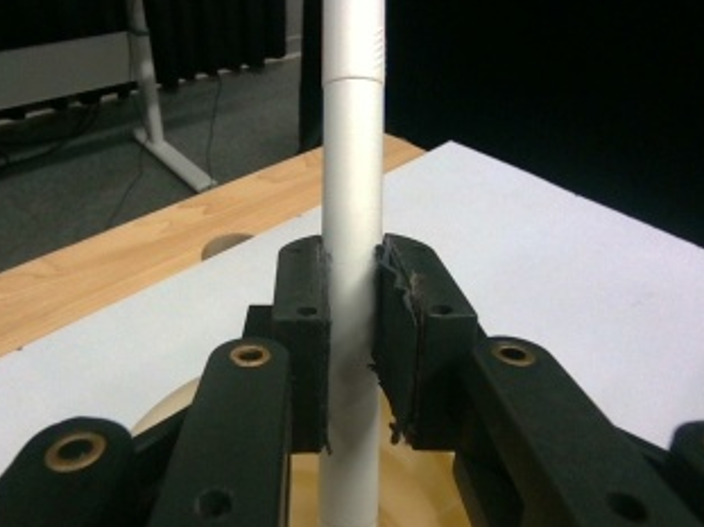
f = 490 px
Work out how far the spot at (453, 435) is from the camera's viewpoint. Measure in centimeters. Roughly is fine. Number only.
8
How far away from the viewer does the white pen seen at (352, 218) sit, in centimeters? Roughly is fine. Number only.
9
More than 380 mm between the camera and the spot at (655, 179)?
yes
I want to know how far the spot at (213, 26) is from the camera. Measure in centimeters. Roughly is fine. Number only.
212
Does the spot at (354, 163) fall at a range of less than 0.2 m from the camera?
yes
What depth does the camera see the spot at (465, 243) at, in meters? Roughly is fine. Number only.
0.36
